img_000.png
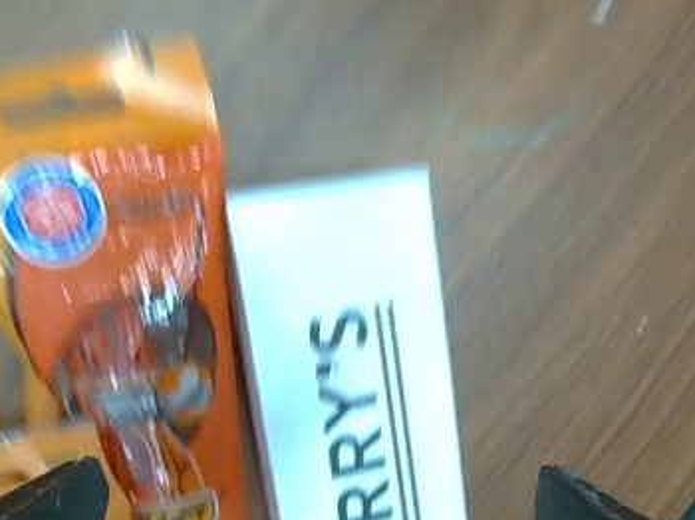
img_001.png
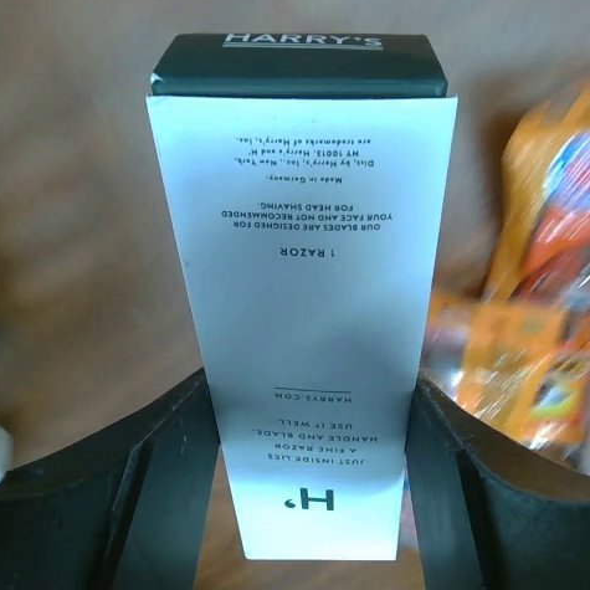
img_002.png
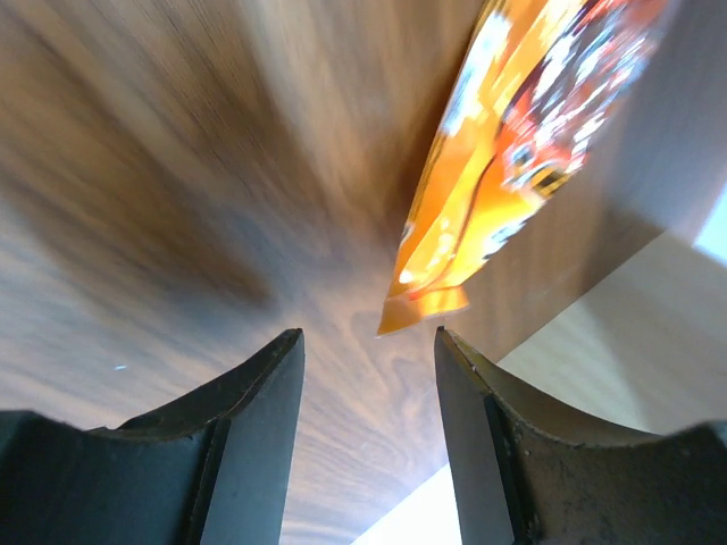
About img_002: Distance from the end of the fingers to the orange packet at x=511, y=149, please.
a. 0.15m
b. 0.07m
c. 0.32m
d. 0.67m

b.

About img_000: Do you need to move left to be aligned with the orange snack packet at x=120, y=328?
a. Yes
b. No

a.

